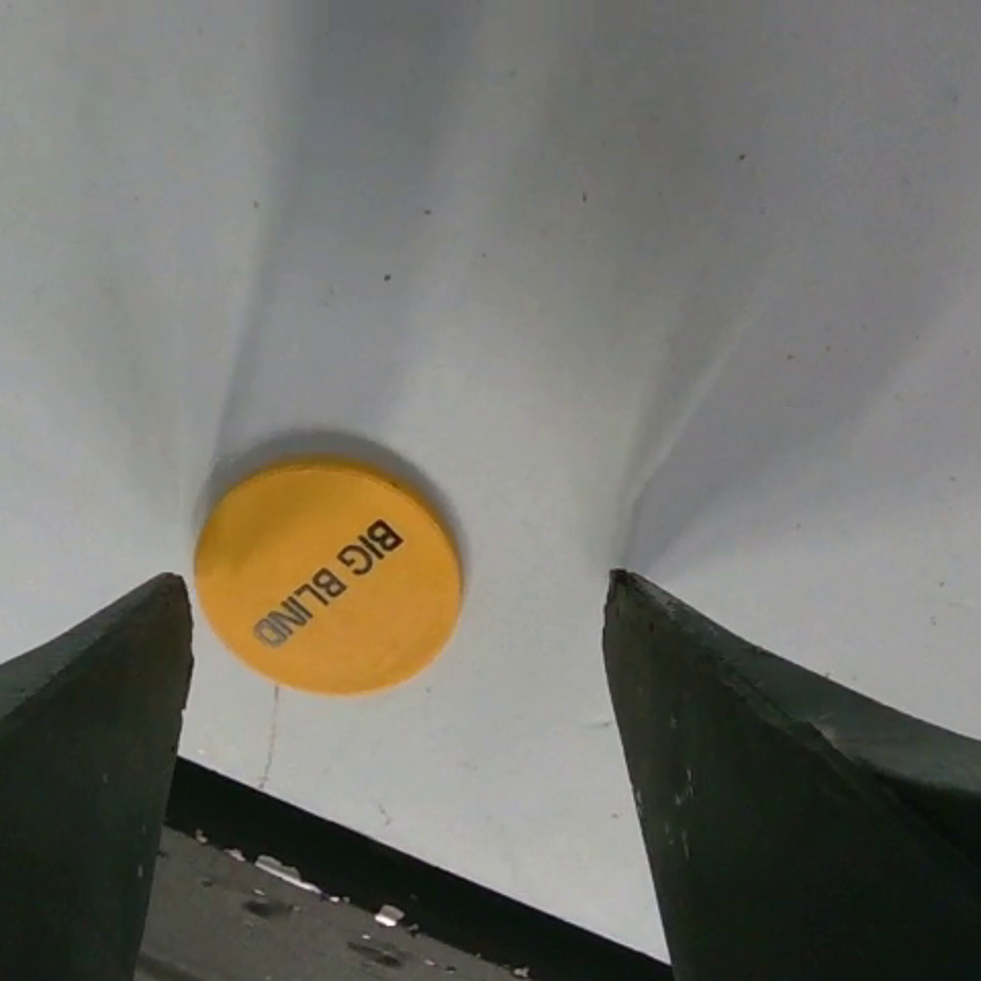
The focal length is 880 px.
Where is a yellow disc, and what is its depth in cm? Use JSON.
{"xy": [330, 581], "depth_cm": 15.5}
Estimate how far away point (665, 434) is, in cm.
14.0
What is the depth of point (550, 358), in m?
0.137
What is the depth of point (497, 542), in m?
0.152
